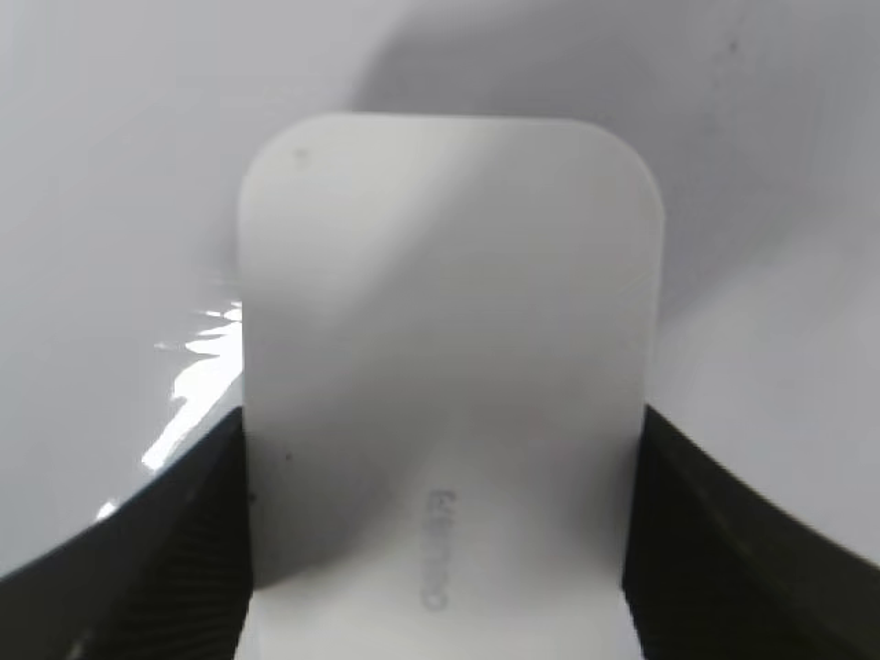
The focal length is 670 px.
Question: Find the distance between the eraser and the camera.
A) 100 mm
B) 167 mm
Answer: A)

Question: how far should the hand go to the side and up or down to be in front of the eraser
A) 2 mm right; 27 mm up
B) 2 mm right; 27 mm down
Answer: A)

